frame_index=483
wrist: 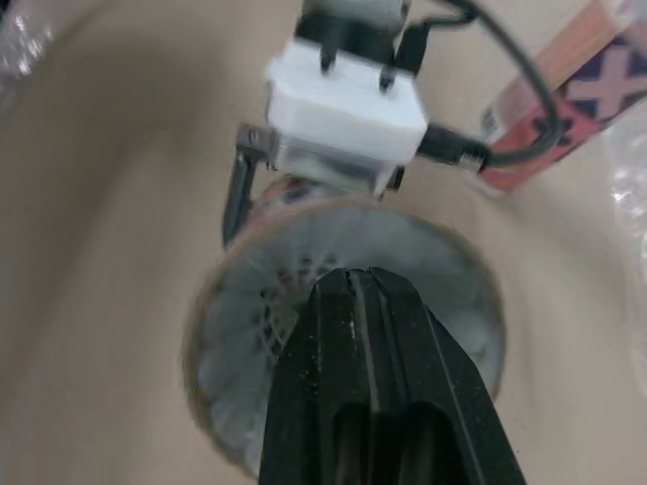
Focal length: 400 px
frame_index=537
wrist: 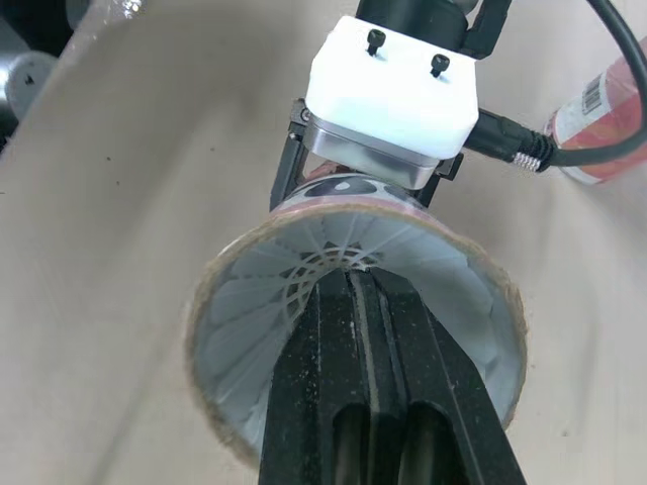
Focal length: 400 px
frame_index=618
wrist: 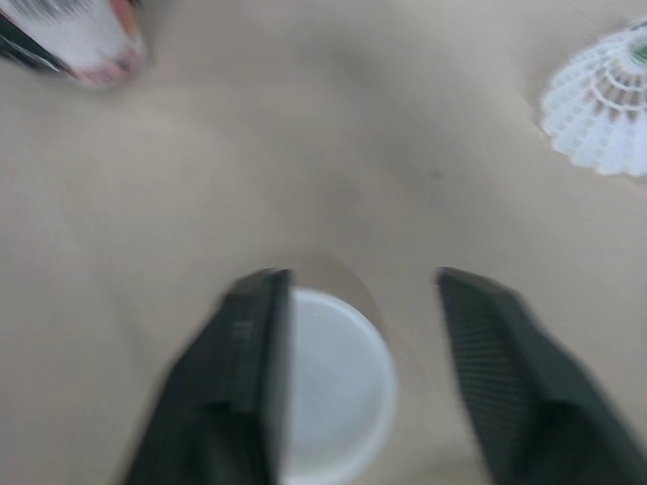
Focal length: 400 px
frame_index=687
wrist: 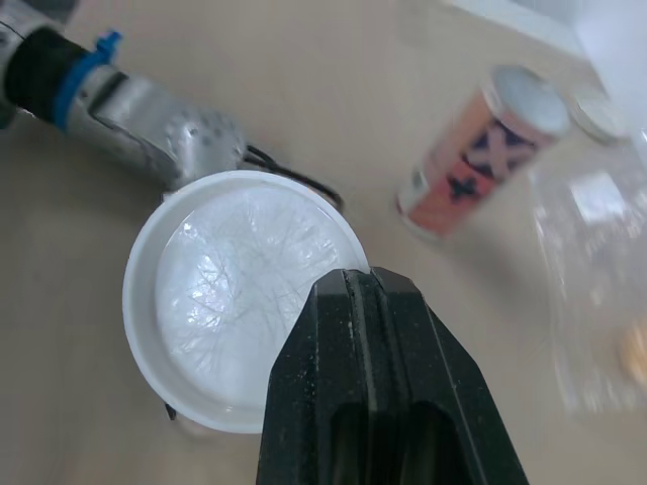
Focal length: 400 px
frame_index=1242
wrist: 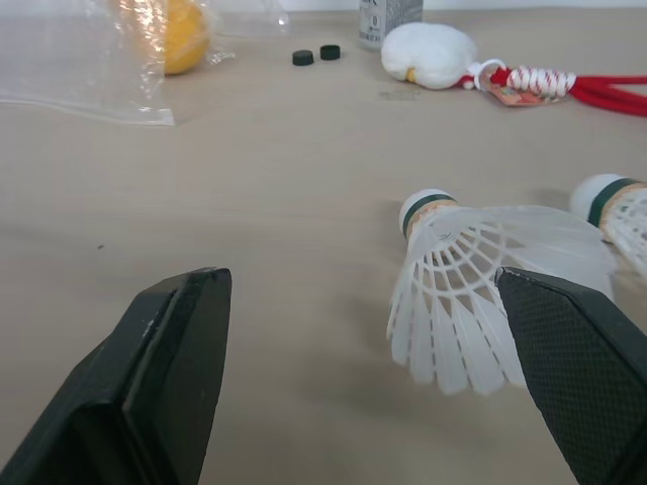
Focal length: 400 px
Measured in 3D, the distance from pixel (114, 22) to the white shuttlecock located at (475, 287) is 348 mm.
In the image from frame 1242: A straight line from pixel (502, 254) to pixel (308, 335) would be 83 mm long.
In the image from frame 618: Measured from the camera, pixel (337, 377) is 137 mm away.
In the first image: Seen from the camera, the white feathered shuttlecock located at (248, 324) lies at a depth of 95 mm.
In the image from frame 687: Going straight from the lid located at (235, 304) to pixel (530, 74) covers 265 mm.
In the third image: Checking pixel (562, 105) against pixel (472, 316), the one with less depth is pixel (472, 316).
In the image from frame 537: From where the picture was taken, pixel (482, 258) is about 88 mm away.
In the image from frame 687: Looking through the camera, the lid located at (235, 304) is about 112 mm away.
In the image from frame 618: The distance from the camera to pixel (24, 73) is 188 mm.
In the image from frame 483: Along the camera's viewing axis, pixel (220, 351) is 92 mm out.
